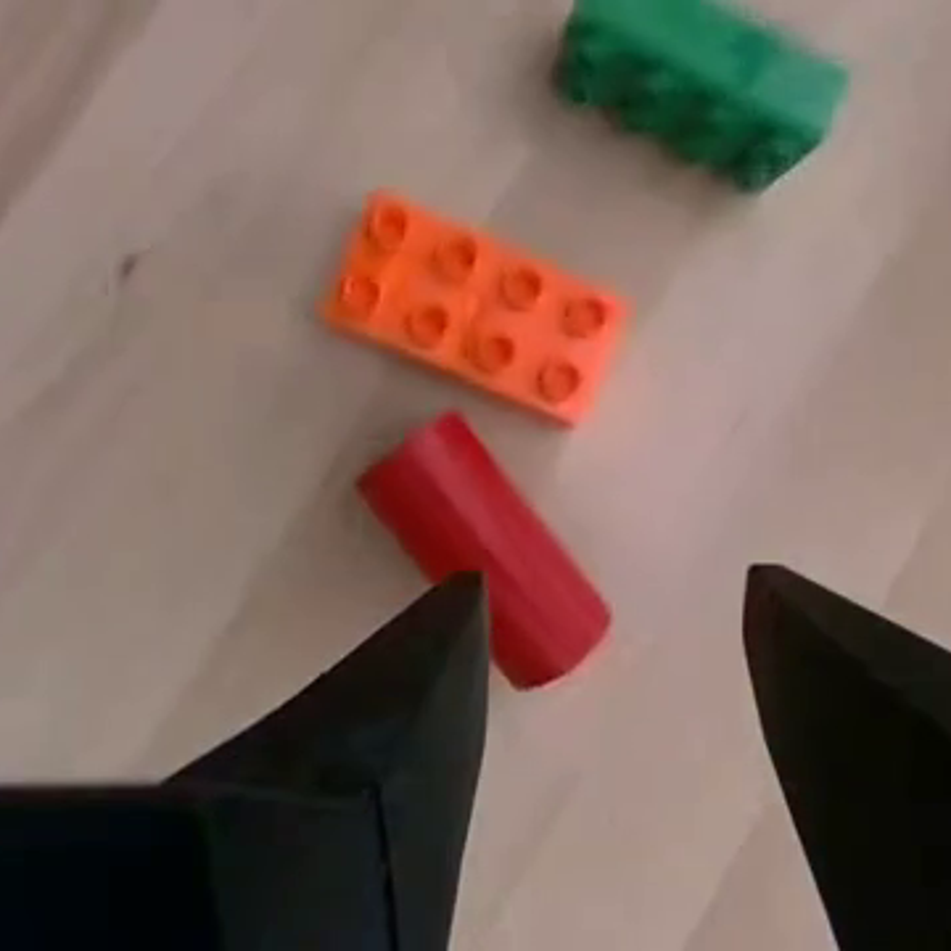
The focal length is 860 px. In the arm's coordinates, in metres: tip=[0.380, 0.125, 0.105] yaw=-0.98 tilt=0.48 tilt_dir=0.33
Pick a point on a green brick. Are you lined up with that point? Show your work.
Green brick: at (704, 85)
Spot straight below the gripper: (530, 597)
Offset right in the image ≈ 0.037 m
Offset up in the image ≈ 0.113 m
Image right, in the arm's axes = (cos(yaw), sin(yaw)) = (cos(-0.98), sin(-0.98)) = (0.557, -0.830)
Image up, in the arm's axes = (-sin(yaw), cos(yaw)) = (0.830, 0.557)
Move = offset right · image right + offset up · image up = 0.037 · (0.557, -0.830) + 0.113 · (0.830, 0.557) = (0.114, 0.032) m
Target = tip + move = (0.380, 0.125) + (0.114, 0.032) = (0.494, 0.157) m
Distance to move = √(0.114² + 0.032²) = 0.118 m
Lined up (within 0.02 m)? 0.118 ≥ 0.02, so no
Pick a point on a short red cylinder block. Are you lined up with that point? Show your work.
Short red cylinder block: at (476, 550)
Spot straight below the gripper: (530, 597)
Offset right in the image ≈ -0.011 m
Offset up in the image ≈ 0.010 m
Image right, in the arm's axes = (cos(yaw), sin(yaw)) = (cos(-0.98), sin(-0.98)) = (0.557, -0.830)
Image up, in the arm's axes = (-sin(yaw), cos(yaw)) = (0.830, 0.557)
Move = offset right · image right + offset up · image up = -0.011 · (0.557, -0.830) + 0.010 · (0.830, 0.557) = (0.002, 0.015) m
Target = tip + move = (0.380, 0.125) + (0.002, 0.015) = (0.382, 0.140) m
Distance to move = √(0.002² + 0.015²) = 0.015 m
Lined up (within 0.02 m)? 0.015 < 0.02, so yes
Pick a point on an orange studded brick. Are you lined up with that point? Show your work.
Orange studded brick: at (476, 302)
Spot straight below the gripper: (530, 597)
Offset right in the image ≈ -0.011 m
Offset up in the image ≈ 0.065 m
Image right, in the arm's axes = (cos(yaw), sin(yaw)) = (cos(-0.98), sin(-0.98)) = (0.557, -0.830)
Image up, in the arm's axes = (-sin(yaw), cos(yaw)) = (0.830, 0.557)
Move = offset right · image right + offset up · image up = -0.011 · (0.557, -0.830) + 0.065 · (0.830, 0.557) = (0.048, 0.045) m
Target = tip + move = (0.380, 0.125) + (0.048, 0.045) = (0.428, 0.170) m
Distance to move = √(0.048² + 0.045²) = 0.066 m
Lined up (within 0.02 m)? 0.066 ≥ 0.02, so no
